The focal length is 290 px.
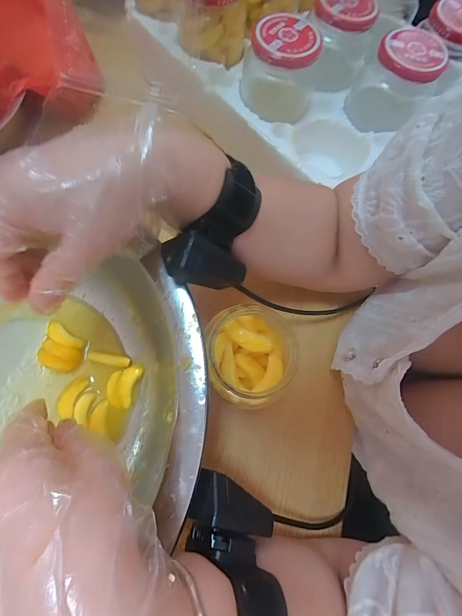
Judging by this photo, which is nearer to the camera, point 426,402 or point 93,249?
point 93,249

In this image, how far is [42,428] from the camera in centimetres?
16.2

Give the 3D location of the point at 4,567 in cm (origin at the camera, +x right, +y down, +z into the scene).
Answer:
(-8.9, 10.2, 11.5)

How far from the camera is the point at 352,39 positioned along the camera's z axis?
0.32m

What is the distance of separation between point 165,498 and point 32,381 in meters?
0.20

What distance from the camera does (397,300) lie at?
265 mm

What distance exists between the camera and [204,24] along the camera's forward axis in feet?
1.00

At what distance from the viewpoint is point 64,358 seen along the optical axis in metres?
0.30

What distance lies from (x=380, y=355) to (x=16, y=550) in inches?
10.31

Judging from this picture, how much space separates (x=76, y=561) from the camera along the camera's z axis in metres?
0.12

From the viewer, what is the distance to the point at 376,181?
0.742ft

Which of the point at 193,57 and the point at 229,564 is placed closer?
the point at 229,564

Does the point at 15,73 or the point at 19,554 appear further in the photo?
the point at 15,73

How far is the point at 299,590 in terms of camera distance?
0.19m

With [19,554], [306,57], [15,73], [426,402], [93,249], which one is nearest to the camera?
[19,554]

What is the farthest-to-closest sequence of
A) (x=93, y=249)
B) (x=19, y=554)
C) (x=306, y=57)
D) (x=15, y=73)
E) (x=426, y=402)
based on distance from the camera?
1. (x=15, y=73)
2. (x=306, y=57)
3. (x=426, y=402)
4. (x=93, y=249)
5. (x=19, y=554)

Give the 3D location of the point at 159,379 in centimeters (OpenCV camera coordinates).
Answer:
(-7.1, 7.1, 28.7)

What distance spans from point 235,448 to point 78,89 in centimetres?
45.4

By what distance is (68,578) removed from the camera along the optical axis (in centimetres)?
11.3

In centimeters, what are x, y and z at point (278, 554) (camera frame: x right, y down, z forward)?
(3.2, 17.1, 20.8)

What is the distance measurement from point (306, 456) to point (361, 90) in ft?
1.46

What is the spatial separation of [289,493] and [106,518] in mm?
218

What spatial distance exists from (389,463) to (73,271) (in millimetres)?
298
